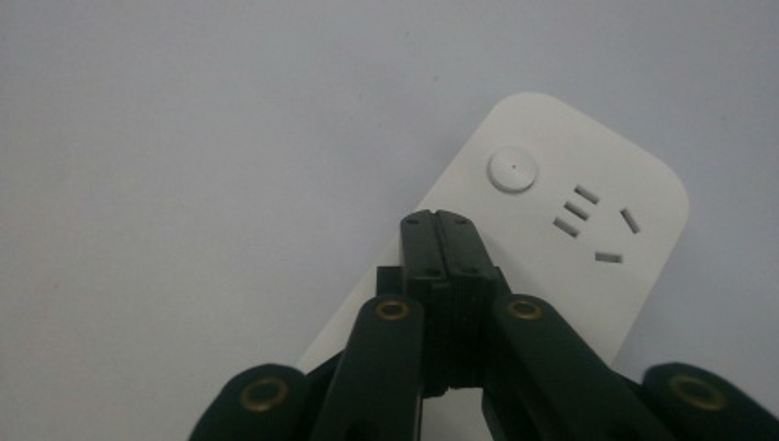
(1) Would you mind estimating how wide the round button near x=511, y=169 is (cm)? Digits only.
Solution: 1.5
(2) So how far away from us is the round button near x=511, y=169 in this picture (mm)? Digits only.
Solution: 118
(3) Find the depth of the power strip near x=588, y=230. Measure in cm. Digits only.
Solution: 11.4
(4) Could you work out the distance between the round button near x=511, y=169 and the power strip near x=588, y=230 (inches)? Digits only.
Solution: 1.1
